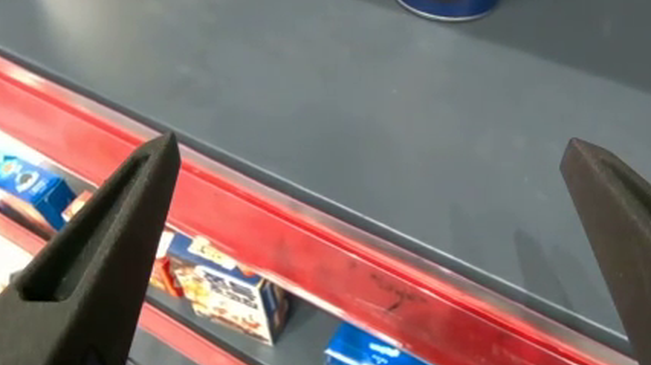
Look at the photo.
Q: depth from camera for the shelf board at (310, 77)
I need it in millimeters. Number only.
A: 246
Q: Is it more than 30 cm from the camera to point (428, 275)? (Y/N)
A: N
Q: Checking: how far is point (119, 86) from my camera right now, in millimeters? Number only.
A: 245
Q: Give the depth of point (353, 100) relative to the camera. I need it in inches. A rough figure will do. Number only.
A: 9
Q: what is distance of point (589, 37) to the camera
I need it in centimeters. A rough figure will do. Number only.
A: 26
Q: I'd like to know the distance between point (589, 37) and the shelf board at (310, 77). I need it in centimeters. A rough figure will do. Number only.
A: 15
